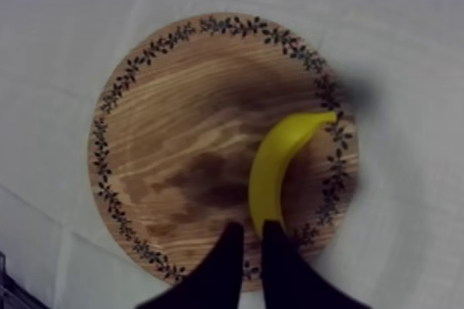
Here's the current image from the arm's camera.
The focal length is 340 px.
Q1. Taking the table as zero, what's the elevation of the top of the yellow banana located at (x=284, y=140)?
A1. 37 millimetres

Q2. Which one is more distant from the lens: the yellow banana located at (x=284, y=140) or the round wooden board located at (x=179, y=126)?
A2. The round wooden board

